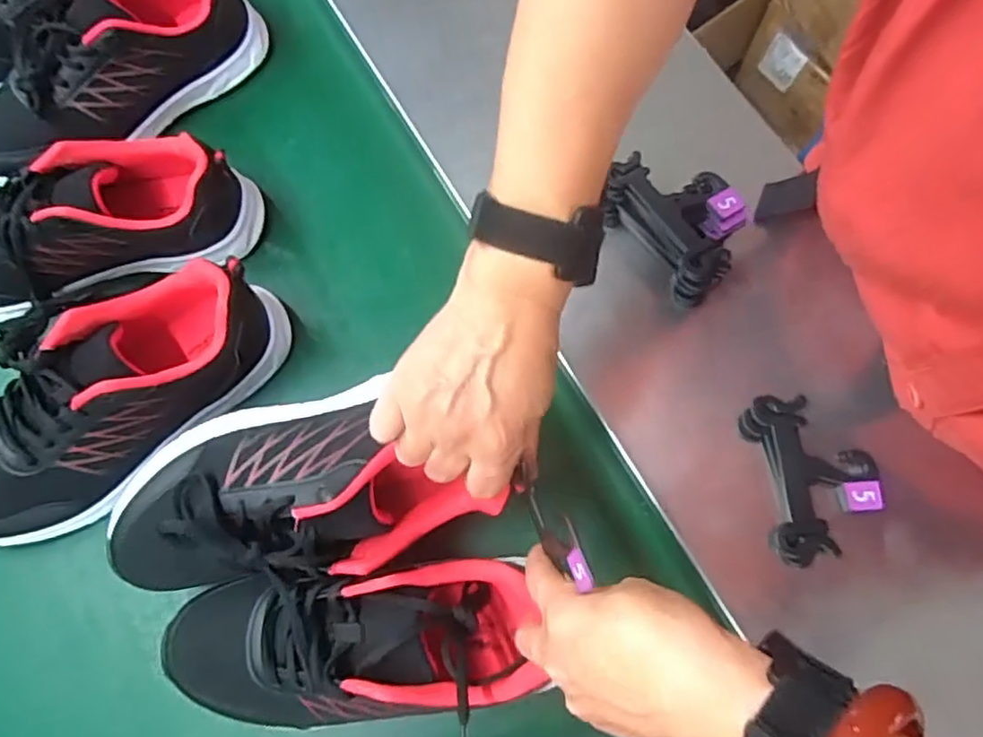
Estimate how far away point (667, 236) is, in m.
0.440
